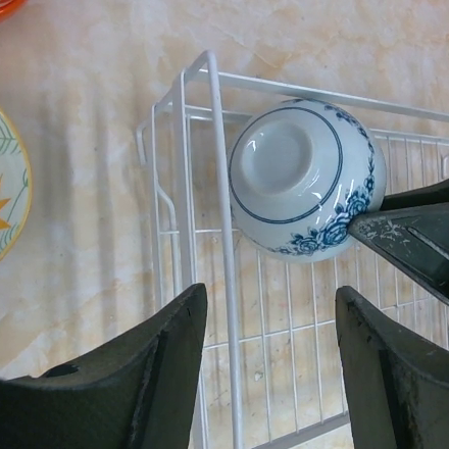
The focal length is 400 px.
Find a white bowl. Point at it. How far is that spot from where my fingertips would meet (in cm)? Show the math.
Where the fingertips would meet: pixel (272, 297), depth ~ 14.9 cm
White bowl: pixel (308, 170), depth ~ 22.9 cm
Forward = object depth - fingertip depth = 22.9 - 14.9 = 8.0 cm
Right of the fingertips ~ 2.1 cm
Down from the fingertips ~ -6.2 cm
Total distance = sqrt(forward**2 + right**2 + down**2) = sqrt(8.0**2 + 2.1**2 + (-6.2)**2) = 10.3 cm
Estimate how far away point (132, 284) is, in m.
0.304
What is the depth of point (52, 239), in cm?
27.6
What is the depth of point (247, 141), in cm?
24.2
